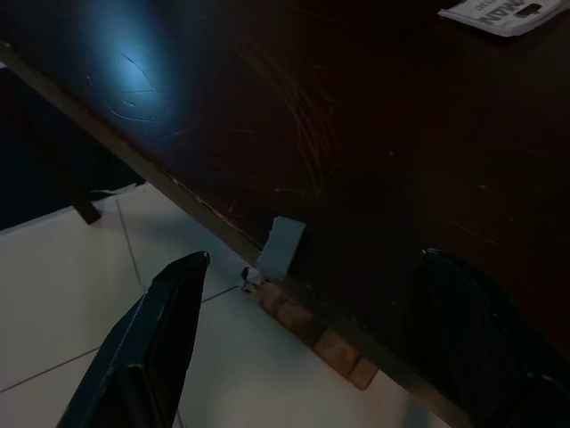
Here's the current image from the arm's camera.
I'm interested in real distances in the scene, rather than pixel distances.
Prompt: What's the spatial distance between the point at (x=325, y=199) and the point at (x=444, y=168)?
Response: About 1.9 inches.

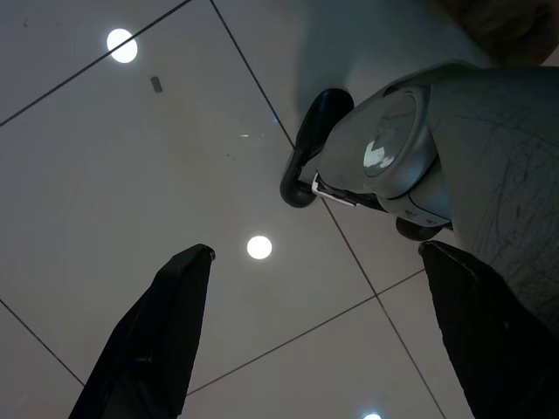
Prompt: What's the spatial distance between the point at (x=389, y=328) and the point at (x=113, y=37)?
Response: About 26.7 inches.

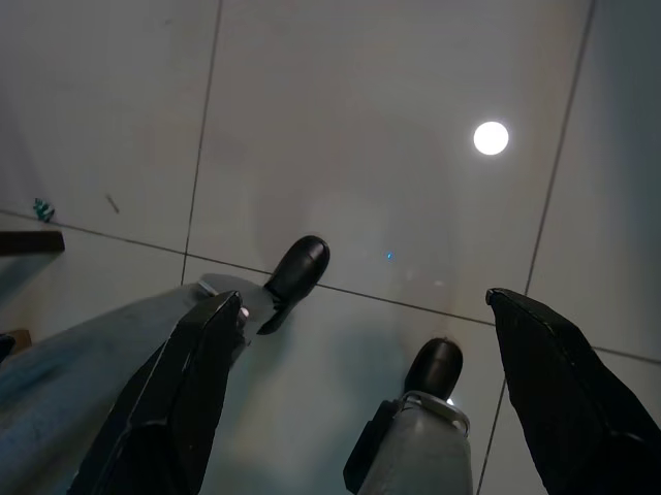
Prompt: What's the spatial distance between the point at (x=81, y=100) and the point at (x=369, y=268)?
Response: About 26.8 inches.

